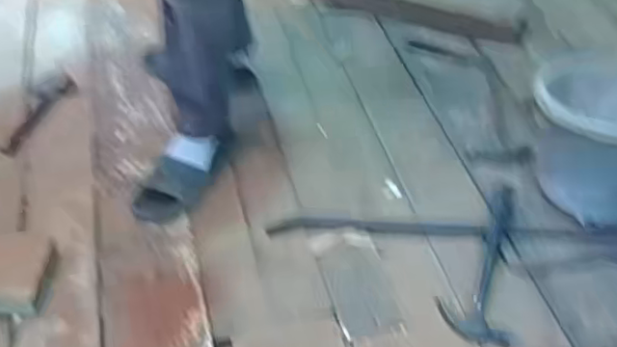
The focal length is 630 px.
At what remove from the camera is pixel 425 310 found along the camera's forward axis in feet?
3.385

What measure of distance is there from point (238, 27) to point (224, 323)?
0.609 meters

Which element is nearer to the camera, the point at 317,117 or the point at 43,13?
the point at 317,117

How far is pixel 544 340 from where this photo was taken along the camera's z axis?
1.006 meters

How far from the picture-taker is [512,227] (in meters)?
1.138

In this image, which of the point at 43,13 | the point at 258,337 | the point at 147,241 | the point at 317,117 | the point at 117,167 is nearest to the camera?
the point at 258,337

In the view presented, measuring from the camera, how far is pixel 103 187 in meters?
1.269

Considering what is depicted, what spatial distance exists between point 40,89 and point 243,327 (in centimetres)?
79.7

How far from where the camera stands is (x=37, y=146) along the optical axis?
1.353 metres

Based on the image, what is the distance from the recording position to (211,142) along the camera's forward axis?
1.306 meters

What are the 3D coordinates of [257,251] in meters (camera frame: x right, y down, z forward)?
(-0.093, 0.142, 1.145)

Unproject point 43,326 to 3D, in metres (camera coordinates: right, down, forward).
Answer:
(-0.451, 0.260, 1.050)

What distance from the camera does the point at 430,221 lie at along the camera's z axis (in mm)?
1170

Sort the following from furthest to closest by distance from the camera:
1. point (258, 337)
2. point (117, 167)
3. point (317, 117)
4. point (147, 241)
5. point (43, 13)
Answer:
point (43, 13)
point (317, 117)
point (117, 167)
point (147, 241)
point (258, 337)

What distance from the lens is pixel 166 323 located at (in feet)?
3.416

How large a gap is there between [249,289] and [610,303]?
1.950 ft

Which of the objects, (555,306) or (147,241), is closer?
(555,306)

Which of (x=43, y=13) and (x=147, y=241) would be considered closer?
(x=147, y=241)

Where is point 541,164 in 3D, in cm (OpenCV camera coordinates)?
(44.4, -1.6, 122.8)

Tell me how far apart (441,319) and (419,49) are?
2.582 ft

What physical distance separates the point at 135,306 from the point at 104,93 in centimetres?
56.3

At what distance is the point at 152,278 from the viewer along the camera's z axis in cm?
111.5

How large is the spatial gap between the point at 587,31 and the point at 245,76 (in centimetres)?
90.3
